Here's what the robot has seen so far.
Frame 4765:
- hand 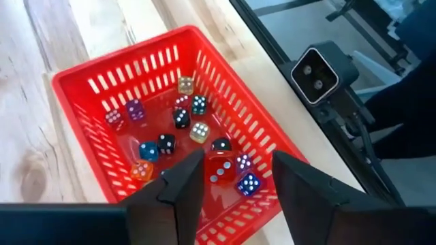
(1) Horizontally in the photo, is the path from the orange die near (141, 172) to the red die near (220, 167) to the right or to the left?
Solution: Right.
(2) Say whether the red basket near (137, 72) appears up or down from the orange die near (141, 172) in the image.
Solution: Up.
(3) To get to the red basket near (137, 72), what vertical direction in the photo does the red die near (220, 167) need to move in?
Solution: Up.
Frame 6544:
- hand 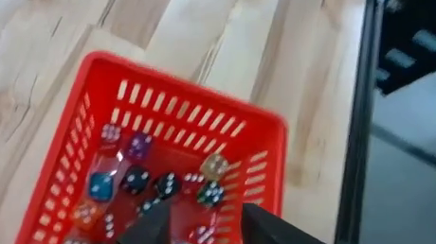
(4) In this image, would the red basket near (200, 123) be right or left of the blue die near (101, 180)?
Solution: Right.
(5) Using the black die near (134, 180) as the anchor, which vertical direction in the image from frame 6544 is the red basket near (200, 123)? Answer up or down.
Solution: Up.
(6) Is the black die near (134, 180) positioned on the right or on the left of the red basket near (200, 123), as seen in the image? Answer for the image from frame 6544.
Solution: Left.
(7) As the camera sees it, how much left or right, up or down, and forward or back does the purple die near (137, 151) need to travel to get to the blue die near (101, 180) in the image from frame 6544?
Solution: Left 0.02 m; down 0.02 m; back 0.01 m.
